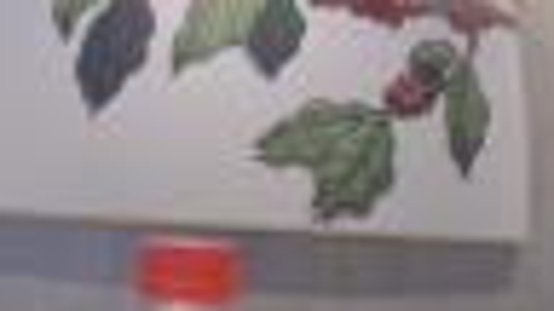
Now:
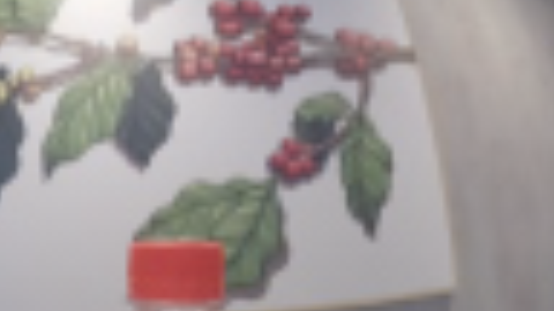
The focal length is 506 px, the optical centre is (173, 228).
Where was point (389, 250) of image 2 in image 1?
[477, 194]
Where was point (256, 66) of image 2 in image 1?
[380, 2]
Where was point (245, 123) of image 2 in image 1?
[367, 53]
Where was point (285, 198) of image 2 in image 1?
[396, 128]
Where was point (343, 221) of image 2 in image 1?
[443, 159]
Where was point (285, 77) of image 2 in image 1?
[405, 18]
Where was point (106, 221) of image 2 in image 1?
[231, 125]
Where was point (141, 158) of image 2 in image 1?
[269, 68]
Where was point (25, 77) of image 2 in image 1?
out of view
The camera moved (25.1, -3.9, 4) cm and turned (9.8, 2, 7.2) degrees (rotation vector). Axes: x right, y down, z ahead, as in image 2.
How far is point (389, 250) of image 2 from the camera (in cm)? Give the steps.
Match in image 1: (477, 194)
Lens distortion: too large to triangulate
Depth by eye ≈ 126.6 cm
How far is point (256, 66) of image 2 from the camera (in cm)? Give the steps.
Match in image 1: (380, 2)
Lens distortion: too large to triangulate
Depth by eye ≈ 135.3 cm
